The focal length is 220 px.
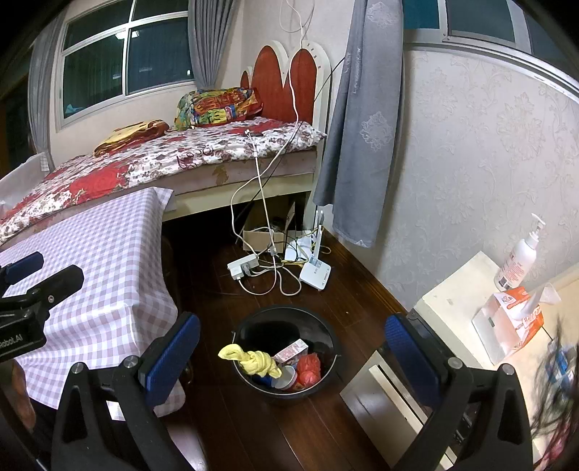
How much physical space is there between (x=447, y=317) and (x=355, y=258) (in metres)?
0.69

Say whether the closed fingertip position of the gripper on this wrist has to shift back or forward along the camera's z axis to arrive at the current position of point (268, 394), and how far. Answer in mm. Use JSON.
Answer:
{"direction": "forward", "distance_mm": 233}

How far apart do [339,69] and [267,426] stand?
1277mm

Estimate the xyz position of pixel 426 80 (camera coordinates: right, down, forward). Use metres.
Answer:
(0.376, -0.474, 0.401)

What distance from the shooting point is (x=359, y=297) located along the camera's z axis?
0.88 m

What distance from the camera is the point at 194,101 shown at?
124.8 cm

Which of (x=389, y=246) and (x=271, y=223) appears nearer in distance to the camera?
(x=389, y=246)

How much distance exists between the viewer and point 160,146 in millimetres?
828

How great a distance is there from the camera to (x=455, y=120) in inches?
15.12

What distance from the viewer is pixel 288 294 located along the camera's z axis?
876 mm

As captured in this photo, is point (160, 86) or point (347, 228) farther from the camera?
point (160, 86)

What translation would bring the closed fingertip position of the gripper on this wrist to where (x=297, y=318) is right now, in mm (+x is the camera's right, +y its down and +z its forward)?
(13, 142, 430)

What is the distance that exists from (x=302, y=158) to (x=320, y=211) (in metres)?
0.29

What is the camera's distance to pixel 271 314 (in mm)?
542

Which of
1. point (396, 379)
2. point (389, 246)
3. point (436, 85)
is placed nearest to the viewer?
point (396, 379)

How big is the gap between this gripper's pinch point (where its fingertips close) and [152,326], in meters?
0.32

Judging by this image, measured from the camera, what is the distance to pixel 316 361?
0.51 metres

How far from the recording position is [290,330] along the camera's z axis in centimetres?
59.5

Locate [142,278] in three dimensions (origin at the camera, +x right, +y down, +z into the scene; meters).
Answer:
(-0.277, 0.054, 0.340)

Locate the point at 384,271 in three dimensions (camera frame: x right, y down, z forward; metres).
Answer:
(0.357, 0.085, 0.807)

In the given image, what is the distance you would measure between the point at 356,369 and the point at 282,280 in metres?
0.47

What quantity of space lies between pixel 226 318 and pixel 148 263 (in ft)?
1.44

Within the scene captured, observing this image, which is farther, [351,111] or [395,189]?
[395,189]

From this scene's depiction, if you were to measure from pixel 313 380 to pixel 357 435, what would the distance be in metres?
0.26

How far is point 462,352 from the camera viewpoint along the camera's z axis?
0.23 meters

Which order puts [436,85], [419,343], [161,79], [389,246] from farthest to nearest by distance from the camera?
[161,79]
[389,246]
[436,85]
[419,343]

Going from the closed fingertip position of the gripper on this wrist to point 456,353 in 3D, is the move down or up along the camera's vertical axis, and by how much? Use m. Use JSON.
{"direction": "down", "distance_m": 0.118}
